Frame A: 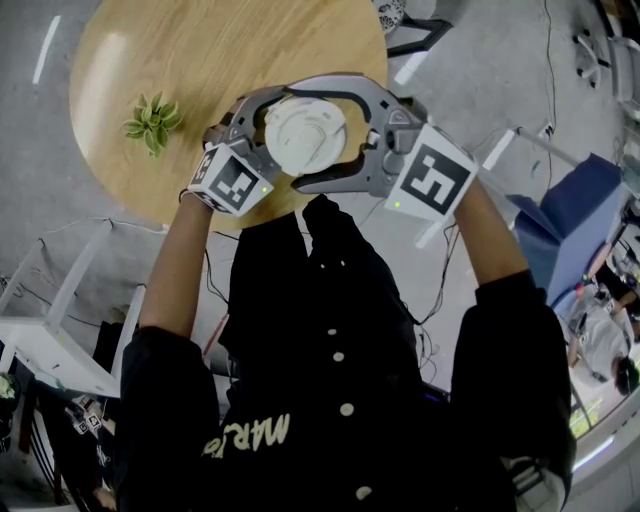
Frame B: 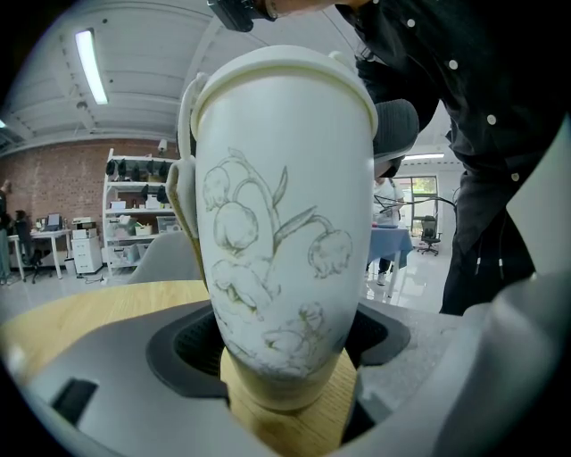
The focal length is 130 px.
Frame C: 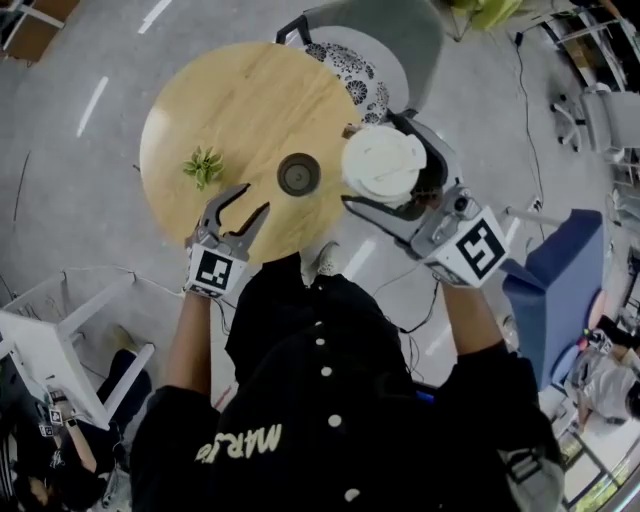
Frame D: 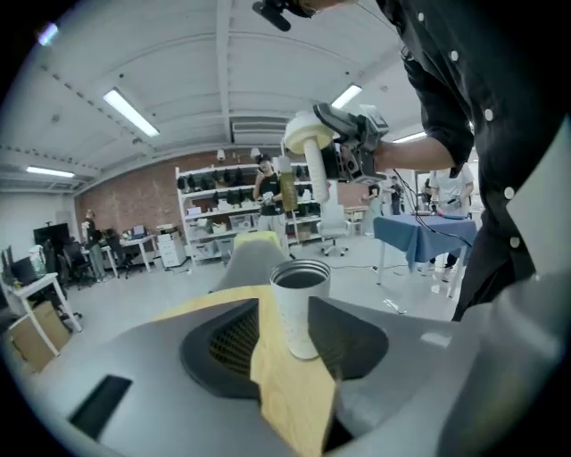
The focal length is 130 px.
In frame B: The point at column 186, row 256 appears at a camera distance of 0.495 m.
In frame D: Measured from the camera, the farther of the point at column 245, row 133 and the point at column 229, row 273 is the point at column 245, row 133.
